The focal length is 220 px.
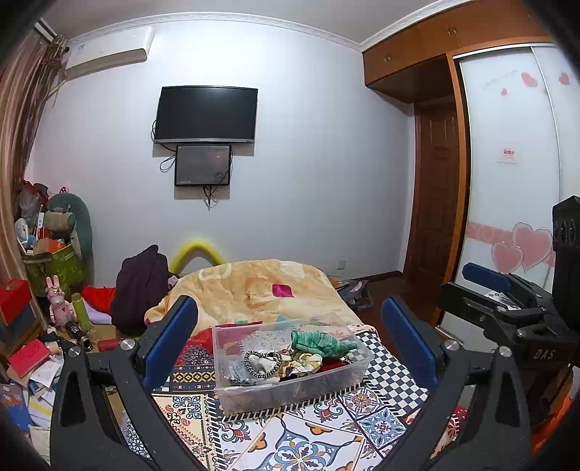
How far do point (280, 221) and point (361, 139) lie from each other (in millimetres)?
1077

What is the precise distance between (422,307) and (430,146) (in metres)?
1.610

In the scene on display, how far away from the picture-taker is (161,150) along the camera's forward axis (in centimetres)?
132.6

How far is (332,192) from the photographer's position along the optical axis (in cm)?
188.5

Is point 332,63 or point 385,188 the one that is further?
point 385,188

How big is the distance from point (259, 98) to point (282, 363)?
1740 mm

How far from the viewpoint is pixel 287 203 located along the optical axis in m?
1.760

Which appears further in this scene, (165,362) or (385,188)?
(385,188)

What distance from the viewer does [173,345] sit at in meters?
0.083

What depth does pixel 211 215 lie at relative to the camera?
1571 mm

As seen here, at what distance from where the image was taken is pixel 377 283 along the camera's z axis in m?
2.232

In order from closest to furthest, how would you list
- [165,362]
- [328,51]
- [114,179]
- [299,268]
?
[165,362] → [299,268] → [114,179] → [328,51]

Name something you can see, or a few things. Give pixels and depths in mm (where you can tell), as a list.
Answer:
- patterned cloth [300, 435]
- scrunchie [302, 360]: 302 mm
- clear box [290, 377]
- TV [206, 114]: 1323 mm
- yellow blanket [261, 290]: 880 mm

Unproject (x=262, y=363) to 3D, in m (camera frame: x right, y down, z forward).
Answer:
(-0.042, 0.195, 0.293)

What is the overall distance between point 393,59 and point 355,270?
208.5 cm

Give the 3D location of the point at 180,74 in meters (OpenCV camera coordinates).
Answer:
(-0.837, -1.215, 1.220)

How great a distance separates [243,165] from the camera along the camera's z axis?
157.3 cm

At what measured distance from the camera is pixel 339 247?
2038 millimetres
